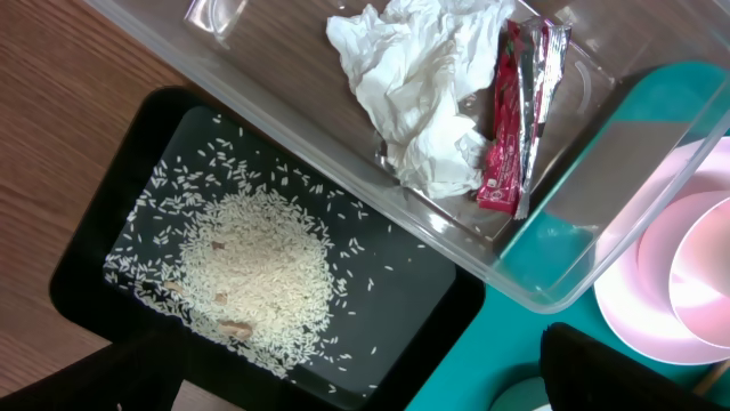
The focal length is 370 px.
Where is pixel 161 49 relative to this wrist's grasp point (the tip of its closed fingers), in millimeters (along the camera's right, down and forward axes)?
(-99, -110, 84)

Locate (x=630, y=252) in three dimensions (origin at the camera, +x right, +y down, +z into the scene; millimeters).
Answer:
(208, 36, 290)

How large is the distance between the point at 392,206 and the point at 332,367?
188 mm

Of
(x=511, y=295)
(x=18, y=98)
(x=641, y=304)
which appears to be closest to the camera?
(x=511, y=295)

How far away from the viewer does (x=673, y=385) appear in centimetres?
6.3

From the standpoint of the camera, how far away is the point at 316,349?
0.315m

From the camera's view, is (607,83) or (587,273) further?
(607,83)

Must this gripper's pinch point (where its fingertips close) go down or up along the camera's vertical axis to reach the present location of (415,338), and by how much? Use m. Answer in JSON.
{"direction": "down", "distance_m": 0.079}

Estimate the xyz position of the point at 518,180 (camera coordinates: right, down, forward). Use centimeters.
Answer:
(10.6, -1.8, 25.9)

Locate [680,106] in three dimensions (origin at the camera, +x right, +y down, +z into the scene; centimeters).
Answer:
(19.3, -6.2, 22.5)

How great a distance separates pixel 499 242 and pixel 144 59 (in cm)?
30.2

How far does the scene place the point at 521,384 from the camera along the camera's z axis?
32.0 centimetres

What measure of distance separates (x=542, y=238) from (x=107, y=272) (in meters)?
0.337

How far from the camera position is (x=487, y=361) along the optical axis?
1.053ft

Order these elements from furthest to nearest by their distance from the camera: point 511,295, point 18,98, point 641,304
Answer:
point 641,304 > point 18,98 > point 511,295

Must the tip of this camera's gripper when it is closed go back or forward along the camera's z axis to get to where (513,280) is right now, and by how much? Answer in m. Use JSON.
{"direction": "forward", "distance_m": 0.131}

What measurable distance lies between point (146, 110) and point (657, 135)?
34.4 cm

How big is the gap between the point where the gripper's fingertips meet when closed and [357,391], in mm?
264

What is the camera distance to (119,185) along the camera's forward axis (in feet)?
0.915

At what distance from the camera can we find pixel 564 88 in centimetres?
28.0

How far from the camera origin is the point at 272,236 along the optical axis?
293 millimetres

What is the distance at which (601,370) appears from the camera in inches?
2.84

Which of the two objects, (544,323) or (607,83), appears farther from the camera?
(544,323)

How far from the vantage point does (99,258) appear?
0.292 m

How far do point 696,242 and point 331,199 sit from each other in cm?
26.3

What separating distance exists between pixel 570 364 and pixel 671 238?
252 millimetres

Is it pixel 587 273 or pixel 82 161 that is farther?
pixel 82 161
